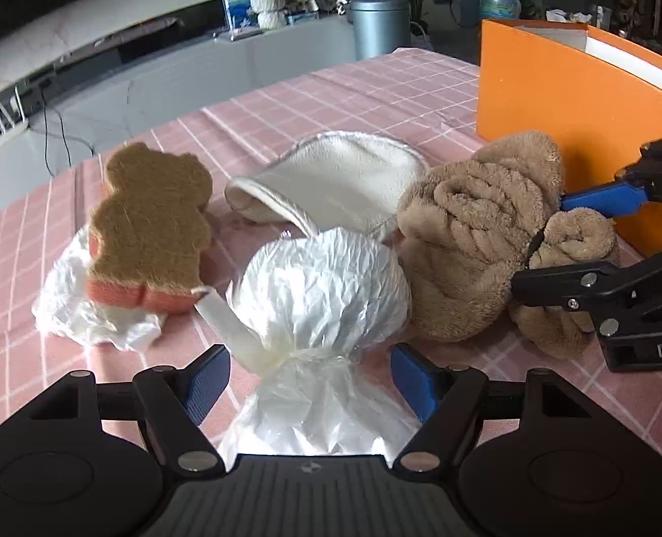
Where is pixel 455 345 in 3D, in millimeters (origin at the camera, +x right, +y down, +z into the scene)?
(62, 39, 180)

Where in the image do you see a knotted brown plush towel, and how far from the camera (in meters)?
(476, 227), 0.169 meters

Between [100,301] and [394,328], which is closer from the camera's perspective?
[394,328]

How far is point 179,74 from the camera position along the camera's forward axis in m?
1.157

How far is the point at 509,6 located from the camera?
5.582 feet

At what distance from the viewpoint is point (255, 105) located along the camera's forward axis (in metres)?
0.424

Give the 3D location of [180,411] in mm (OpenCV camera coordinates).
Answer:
(-32, 31, 73)

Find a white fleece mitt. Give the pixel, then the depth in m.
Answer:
(339, 182), 0.271 m

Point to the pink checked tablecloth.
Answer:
(334,96)

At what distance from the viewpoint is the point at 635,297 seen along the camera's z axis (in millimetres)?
101

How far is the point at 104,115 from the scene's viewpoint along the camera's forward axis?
3.571 ft

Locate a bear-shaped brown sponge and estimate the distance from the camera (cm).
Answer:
[151, 222], 19.7 cm

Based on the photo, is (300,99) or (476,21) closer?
(300,99)

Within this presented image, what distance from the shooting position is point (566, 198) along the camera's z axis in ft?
0.556

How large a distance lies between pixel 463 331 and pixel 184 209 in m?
0.168

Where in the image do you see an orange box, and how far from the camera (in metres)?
(562,96), 0.217 metres

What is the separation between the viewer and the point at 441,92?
40.4 cm

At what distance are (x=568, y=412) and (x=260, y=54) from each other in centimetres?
151.6

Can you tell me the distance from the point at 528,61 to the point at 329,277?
241mm

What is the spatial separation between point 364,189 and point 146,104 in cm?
124.3

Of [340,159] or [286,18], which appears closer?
[340,159]

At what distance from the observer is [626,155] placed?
18.9 centimetres
